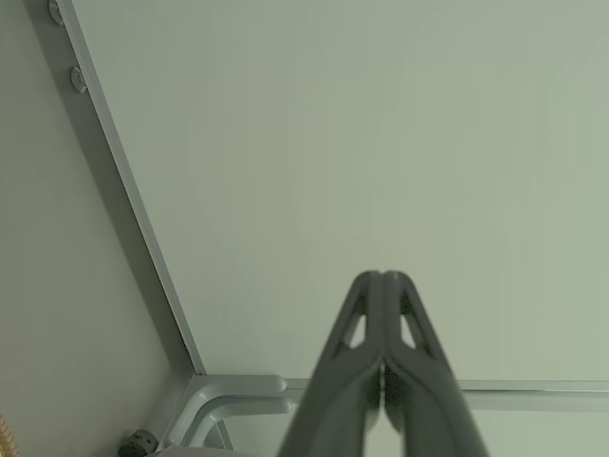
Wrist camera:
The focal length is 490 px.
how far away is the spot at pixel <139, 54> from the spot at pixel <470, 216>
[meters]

Roughly 0.51 meters.

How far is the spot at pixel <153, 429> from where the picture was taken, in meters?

I'd estimate 0.93 meters.

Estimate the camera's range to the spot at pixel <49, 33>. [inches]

I'd say 29 inches.

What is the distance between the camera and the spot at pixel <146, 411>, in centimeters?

The spot at pixel <146, 411> sits about 92 centimeters away.

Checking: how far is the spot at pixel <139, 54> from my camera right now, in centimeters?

67 centimeters from the camera.

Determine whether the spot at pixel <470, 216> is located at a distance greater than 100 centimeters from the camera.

No.

